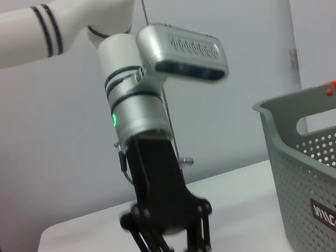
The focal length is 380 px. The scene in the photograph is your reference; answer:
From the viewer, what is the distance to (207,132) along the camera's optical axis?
0.85 metres

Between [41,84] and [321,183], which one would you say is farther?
[41,84]

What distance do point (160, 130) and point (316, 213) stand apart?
185 millimetres

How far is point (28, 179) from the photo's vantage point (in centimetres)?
79.0

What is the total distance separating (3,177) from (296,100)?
578 millimetres

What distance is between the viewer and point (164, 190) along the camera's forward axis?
0.40 meters

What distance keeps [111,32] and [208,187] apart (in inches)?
15.23

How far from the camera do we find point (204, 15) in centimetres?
78.6

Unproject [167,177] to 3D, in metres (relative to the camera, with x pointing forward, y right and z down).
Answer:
(0.406, 0.000, 0.055)

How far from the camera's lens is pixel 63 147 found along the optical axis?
0.79 m

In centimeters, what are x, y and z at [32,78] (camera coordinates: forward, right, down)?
(75.8, -26.1, -9.3)

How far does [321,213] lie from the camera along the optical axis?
0.38 m

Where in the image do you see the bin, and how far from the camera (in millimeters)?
[331, 180], 338 millimeters

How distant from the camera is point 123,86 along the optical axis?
45.2 cm

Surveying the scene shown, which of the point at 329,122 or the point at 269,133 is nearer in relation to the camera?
the point at 269,133

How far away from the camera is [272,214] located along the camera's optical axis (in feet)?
2.00

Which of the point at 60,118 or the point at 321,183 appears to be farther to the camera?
the point at 60,118

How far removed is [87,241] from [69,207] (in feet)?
0.51
